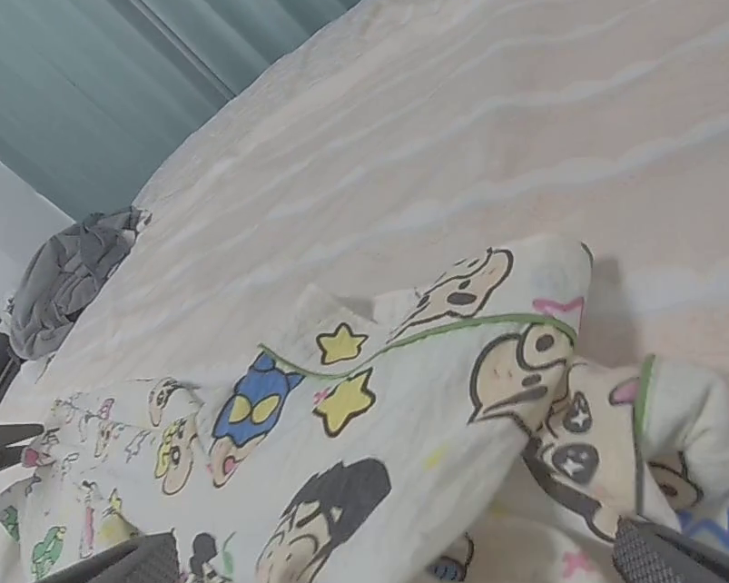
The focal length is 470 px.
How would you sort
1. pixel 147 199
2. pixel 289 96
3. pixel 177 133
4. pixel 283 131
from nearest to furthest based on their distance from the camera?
pixel 283 131 → pixel 289 96 → pixel 147 199 → pixel 177 133

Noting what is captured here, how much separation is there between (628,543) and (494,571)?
0.029m

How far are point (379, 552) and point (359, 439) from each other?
0.038m

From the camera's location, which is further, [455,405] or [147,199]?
[147,199]

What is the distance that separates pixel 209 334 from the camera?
33.7 cm

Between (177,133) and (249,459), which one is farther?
(177,133)

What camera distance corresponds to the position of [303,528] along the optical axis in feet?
0.362

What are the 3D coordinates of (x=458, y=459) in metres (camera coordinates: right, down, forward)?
(0.021, 0.037, 0.099)

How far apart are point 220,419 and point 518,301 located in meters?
0.130

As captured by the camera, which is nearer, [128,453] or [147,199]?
[128,453]

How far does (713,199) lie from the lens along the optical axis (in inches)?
5.27

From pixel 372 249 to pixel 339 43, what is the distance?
68.7 cm

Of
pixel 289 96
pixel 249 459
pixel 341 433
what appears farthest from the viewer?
pixel 289 96

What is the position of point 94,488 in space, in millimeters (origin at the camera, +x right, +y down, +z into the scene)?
(-173, 124, 263)

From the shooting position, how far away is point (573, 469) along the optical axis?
3.83 inches

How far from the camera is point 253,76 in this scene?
166.8 centimetres

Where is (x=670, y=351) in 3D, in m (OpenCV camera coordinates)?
(0.086, 0.017, 0.116)

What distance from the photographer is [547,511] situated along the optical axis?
0.096 m

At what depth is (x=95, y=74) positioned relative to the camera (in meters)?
1.767

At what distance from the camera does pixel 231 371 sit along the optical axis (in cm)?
28.0

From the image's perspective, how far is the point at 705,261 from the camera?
123 mm

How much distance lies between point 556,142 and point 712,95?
7.5cm
